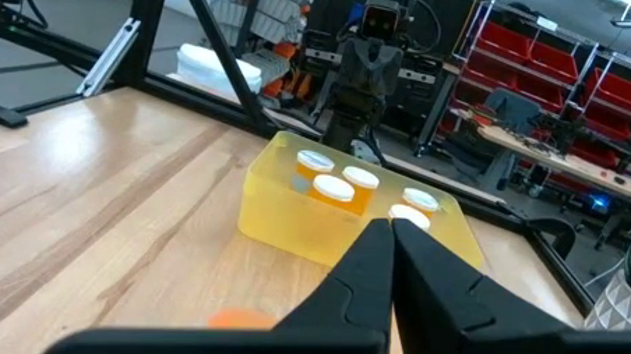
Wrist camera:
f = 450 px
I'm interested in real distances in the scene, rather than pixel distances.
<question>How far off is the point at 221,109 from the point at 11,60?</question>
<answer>approx 296.7 cm</answer>
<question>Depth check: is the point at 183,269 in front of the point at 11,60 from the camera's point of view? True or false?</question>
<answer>True</answer>
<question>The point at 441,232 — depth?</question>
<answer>52.7 cm or so.</answer>
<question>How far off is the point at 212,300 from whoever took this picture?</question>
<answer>36.5 cm.</answer>
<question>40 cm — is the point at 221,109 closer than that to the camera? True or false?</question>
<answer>False</answer>
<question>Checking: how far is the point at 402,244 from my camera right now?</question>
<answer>8.9 cm or so.</answer>
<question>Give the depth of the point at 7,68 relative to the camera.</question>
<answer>That's 286.9 cm.</answer>
